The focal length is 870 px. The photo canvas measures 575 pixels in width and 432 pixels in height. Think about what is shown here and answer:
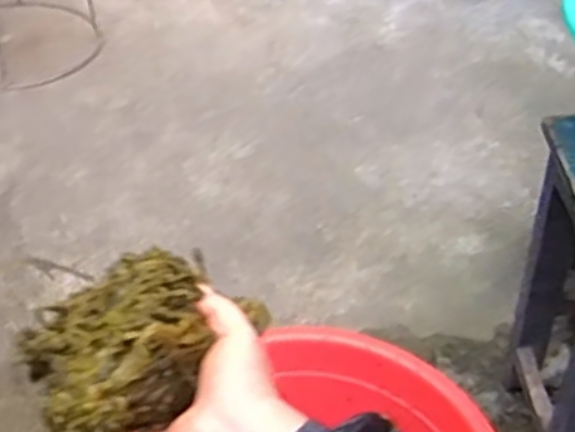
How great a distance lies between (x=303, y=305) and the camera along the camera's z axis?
1.279 meters

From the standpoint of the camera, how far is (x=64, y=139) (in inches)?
58.88

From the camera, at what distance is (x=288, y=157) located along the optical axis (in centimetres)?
146.2

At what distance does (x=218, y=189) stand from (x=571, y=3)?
70.4 cm

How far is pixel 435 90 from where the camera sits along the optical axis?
1.650m

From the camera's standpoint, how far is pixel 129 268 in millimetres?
594

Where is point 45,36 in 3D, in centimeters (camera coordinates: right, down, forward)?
(-47.1, -35.0, 170.0)

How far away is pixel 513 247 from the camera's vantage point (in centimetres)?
131.6

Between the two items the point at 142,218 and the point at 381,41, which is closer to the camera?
the point at 142,218

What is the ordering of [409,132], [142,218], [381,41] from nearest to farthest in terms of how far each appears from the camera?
[142,218], [409,132], [381,41]

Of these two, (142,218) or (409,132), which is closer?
(142,218)

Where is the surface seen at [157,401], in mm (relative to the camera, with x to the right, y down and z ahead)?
(-81, 115, 556)

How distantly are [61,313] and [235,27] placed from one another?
126.4 centimetres

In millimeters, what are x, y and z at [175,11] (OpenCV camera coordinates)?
(-233, -428, 1811)

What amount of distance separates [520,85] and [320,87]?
1.442 ft

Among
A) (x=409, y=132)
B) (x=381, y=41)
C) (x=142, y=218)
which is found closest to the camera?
(x=142, y=218)

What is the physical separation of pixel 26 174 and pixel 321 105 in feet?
1.733

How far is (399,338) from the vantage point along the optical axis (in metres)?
1.234

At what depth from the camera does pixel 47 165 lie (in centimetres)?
145.2

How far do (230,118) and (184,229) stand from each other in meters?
0.242

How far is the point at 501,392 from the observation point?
1.155m

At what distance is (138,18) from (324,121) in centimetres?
49.5
